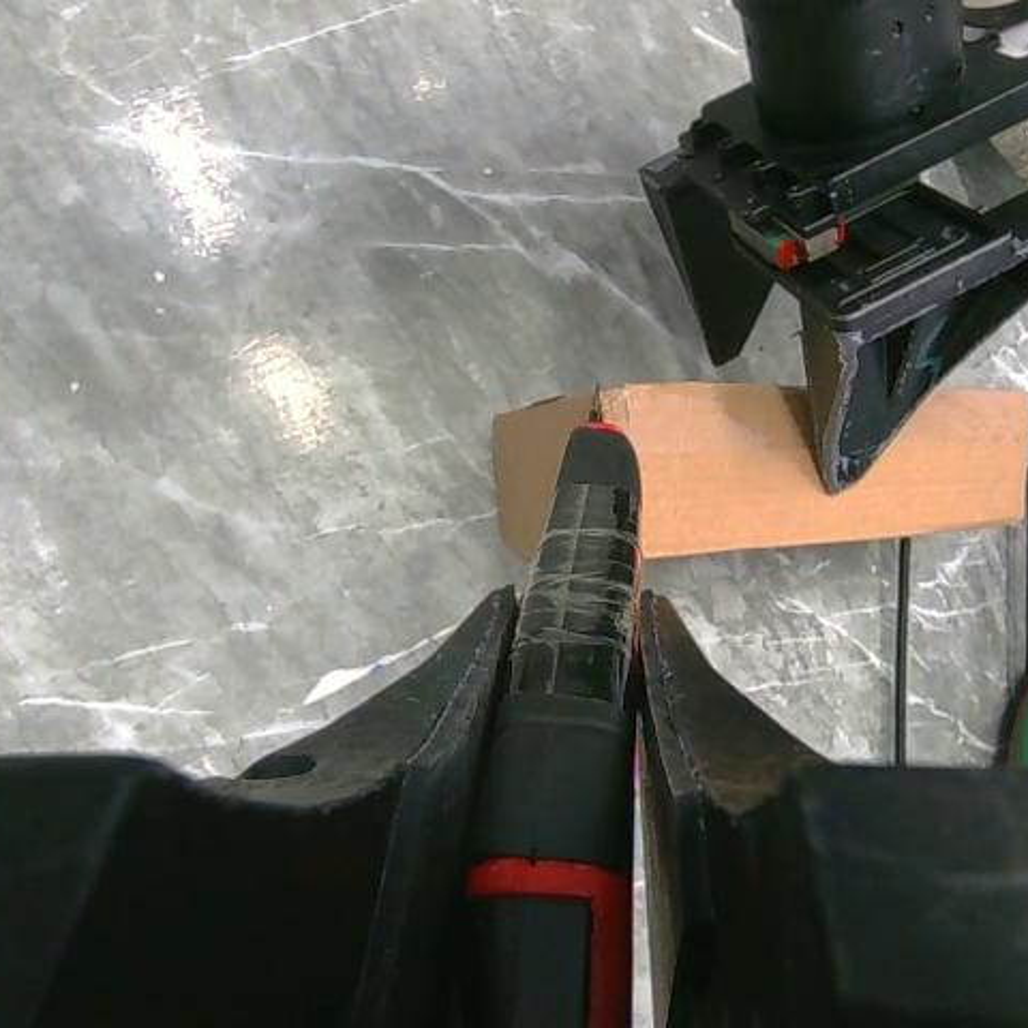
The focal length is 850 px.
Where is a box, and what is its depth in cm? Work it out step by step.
Location: (763, 472)
Edge pixels: (760, 383), (769, 546)
Size in pixels = sqrt((769 - 760)^2 + (546 - 383)^2) = 163 px
Physical size ≈ 5.2 cm
Distance from the camera = focal length * physical size / size in pixels = 850 * 5.2 / 163 = 27.1 cm
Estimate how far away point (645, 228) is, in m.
0.359
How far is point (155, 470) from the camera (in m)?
0.273
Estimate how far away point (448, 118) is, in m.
0.321
